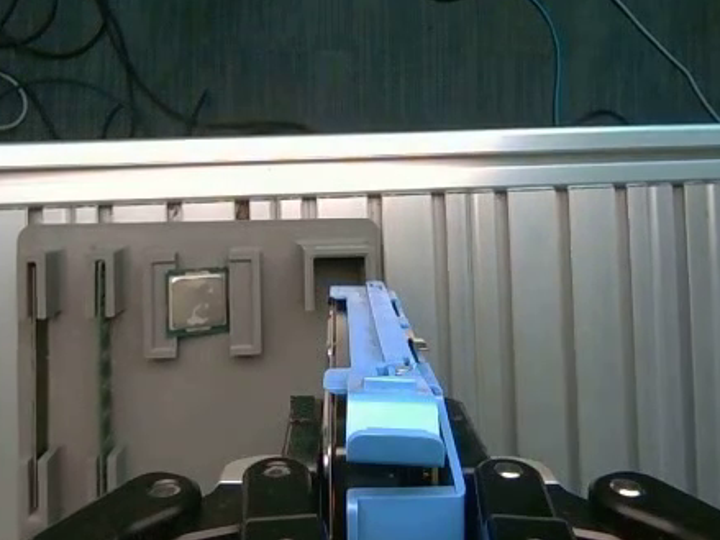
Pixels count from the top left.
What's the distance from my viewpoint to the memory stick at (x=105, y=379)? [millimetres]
361 mm
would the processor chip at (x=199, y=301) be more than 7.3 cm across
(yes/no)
no
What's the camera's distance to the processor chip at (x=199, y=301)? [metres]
0.366 m
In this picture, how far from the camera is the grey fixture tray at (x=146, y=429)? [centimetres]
36.6 cm
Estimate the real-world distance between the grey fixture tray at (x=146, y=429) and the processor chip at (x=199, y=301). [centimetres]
7.9 cm
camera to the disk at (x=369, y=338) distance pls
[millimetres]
177 mm
